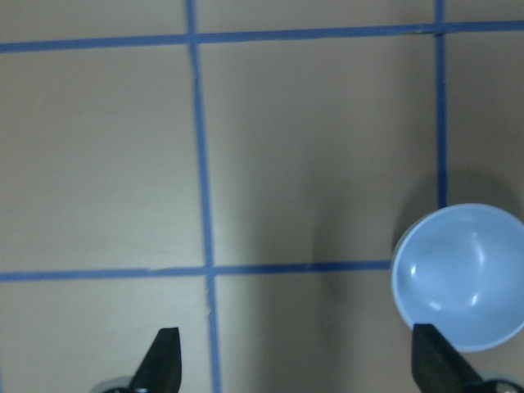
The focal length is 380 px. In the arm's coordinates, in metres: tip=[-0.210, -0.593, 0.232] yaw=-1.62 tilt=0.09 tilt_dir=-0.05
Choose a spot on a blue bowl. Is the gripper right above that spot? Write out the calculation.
Blue bowl: pixel (457, 278)
Where the gripper would land: (278, 247)
Error right in the image ~ 0.181 m
Error up in the image ~ -0.035 m
Image right, in the arm's axes = (cos(yaw), sin(yaw)) = (cos(-1.62), sin(-1.62)) = (-0.049, -0.999)
Image up, in the arm's axes = (-sin(yaw), cos(yaw)) = (0.999, -0.049)
Move = error right * image right + error up * image up = 0.181 * (-0.049, -0.999) + (-0.035) * (0.999, -0.049) = (-0.044, -0.179) m
Target = tip + move = (-0.210, -0.593) + (-0.044, -0.179) = (-0.254, -0.772) m
Length of the move = sqrt((-0.044)**2 + (-0.179)**2) = 0.184 m
Lined up (within 0.02 m)? 0.184 >= 0.02, so no
